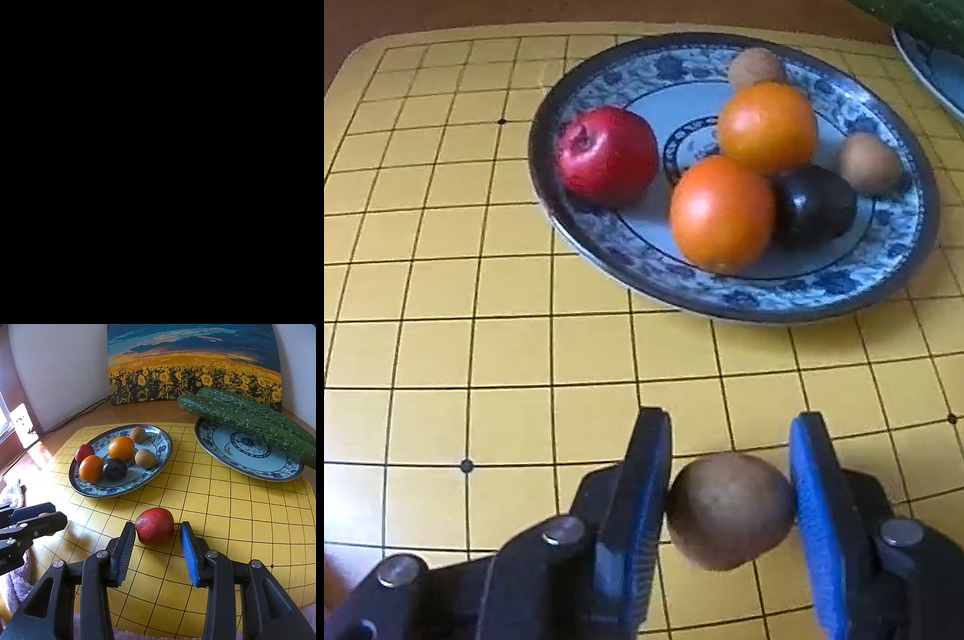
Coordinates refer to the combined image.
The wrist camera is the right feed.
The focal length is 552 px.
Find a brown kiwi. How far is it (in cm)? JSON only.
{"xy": [731, 511], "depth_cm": 10.2}
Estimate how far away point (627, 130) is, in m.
0.159
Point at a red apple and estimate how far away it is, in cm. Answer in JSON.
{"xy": [606, 157], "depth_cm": 15.6}
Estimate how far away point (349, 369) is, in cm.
13.2
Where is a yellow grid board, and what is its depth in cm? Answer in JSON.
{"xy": [479, 319], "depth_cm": 15.0}
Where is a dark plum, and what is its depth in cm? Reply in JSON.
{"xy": [816, 208], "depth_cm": 16.3}
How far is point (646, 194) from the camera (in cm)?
18.2
